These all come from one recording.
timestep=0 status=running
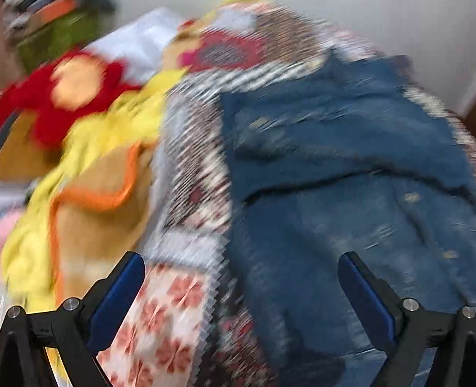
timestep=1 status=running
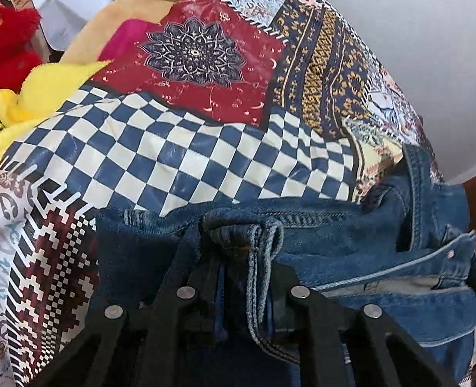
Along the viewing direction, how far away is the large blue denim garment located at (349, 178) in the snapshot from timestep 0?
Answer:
26.9 cm or so.
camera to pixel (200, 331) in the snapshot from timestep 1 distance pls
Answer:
I'd say 6.2 cm.
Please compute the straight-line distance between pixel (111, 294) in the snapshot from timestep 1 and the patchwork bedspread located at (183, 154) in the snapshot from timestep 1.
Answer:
Looks like 8.8 cm.
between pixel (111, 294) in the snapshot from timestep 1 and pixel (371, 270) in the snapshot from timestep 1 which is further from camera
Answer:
Looks like pixel (371, 270) in the snapshot from timestep 1.
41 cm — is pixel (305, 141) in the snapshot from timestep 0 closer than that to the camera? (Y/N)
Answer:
Y
